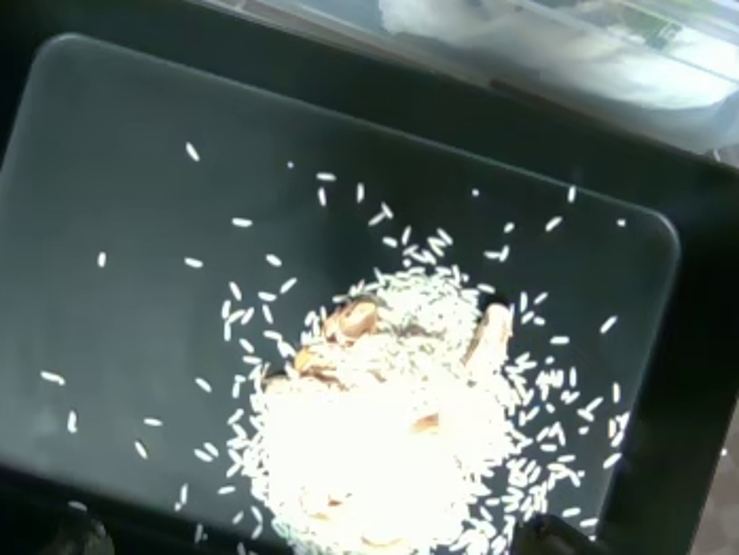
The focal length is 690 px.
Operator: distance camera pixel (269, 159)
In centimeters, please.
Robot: approx. 25.0 centimeters
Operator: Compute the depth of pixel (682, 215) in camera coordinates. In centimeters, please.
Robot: approx. 25.8 centimeters
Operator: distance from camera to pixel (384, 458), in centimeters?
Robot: approx. 24.3 centimeters
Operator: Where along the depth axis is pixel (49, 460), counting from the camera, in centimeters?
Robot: approx. 23.8 centimeters
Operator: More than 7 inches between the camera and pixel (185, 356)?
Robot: yep
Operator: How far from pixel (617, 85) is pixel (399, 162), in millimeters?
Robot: approx. 76 millimeters
